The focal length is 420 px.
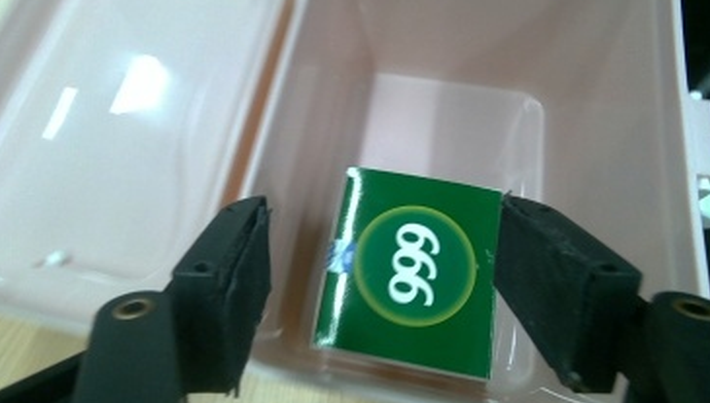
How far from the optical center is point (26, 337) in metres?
0.254

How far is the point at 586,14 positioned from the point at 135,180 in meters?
0.245

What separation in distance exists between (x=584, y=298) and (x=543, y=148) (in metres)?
0.241

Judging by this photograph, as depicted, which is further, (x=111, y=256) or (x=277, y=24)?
(x=277, y=24)

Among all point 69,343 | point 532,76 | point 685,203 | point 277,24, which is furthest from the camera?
point 532,76

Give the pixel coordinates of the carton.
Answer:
(407, 267)

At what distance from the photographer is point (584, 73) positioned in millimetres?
251

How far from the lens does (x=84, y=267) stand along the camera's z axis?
17.2cm

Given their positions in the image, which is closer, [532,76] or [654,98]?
[654,98]

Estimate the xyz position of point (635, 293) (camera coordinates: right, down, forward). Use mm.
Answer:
(46, 15, 70)

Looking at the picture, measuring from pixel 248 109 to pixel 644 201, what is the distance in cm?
16.8

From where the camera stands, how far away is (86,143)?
196 millimetres

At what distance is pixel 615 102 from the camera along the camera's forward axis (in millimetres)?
211

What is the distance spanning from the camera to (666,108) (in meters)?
0.168

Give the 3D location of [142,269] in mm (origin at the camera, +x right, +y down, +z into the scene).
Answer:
(-87, 28, 170)

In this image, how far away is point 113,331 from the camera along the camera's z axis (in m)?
0.059

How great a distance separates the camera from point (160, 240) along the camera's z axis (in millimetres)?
174

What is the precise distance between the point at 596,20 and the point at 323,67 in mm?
147
